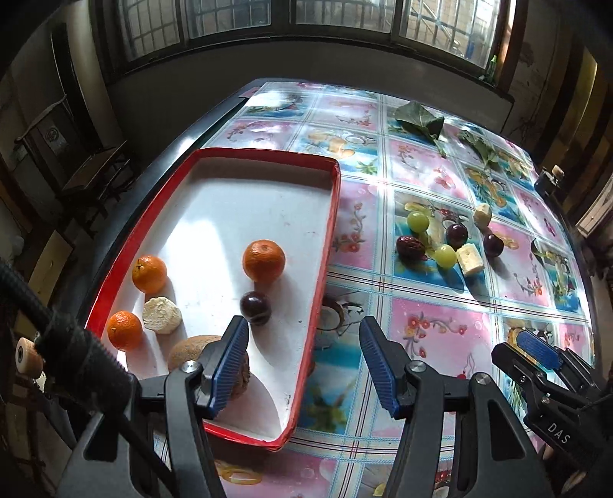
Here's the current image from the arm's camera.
the spot at pixel (333, 335) distance from lens:
18.7 cm
the spot at pixel (427, 146) distance from lens:
36.1 cm
the spot at pixel (180, 316) distance from lens:
18.2 cm
the spot at pixel (248, 300) distance from lens:
17.3 cm
